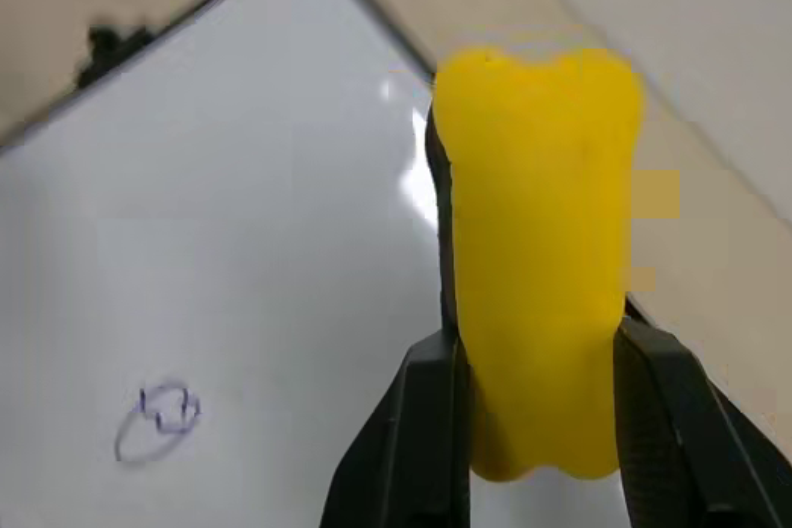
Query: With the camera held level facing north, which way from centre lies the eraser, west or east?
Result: east
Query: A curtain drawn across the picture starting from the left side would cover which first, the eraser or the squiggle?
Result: the squiggle
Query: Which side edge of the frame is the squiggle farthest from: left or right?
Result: right
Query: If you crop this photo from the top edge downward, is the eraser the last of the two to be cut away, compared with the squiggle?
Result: no
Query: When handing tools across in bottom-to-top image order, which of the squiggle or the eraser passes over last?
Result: the eraser
